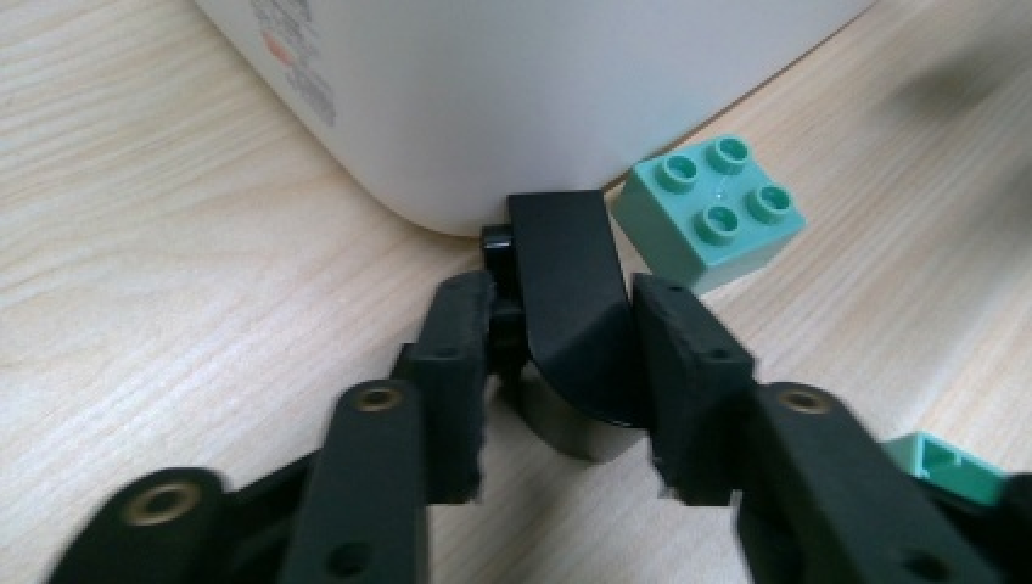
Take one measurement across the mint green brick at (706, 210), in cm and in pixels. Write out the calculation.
True size ≈ 3.6 cm
Endpoints: (643, 254), (763, 171)
Size in pixels = √((763 - 643)² + (254 - 171)²) = 146 px
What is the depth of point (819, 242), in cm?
14.8
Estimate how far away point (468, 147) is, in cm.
9.4
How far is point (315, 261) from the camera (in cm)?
12.7
